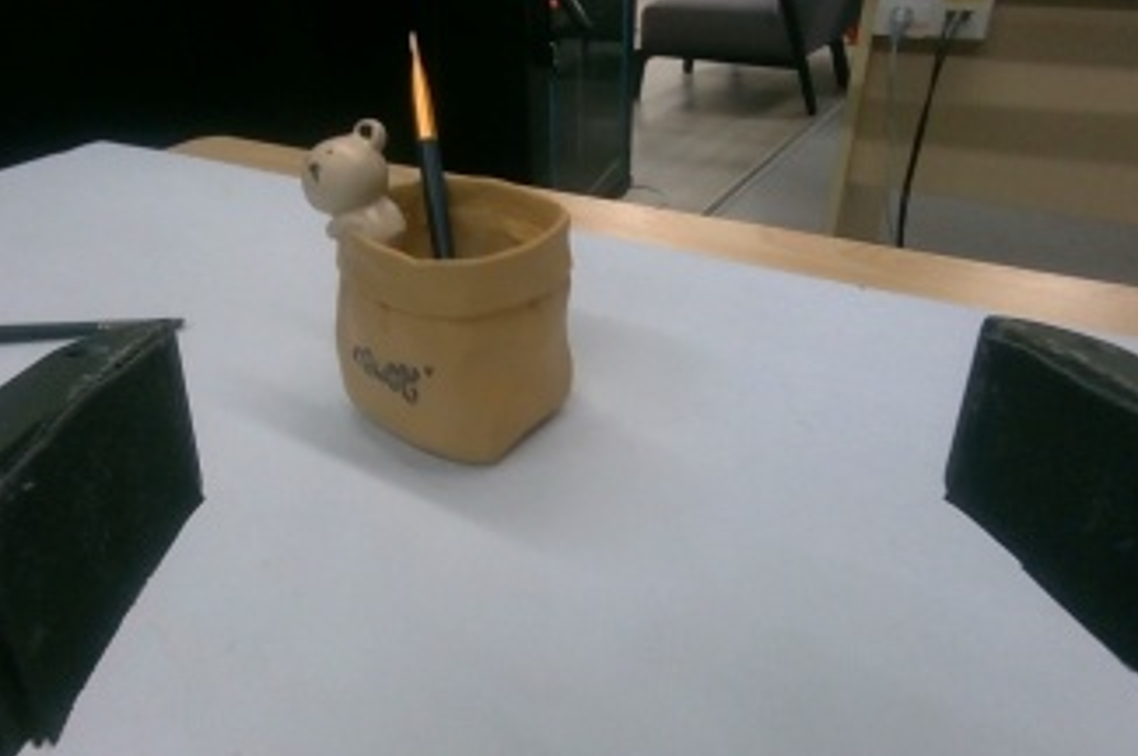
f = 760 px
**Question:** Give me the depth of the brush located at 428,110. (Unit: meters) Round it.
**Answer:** about 0.28m

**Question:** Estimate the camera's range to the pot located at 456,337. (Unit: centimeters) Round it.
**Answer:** about 23cm

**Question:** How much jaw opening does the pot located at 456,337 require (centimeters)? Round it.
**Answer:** about 8cm

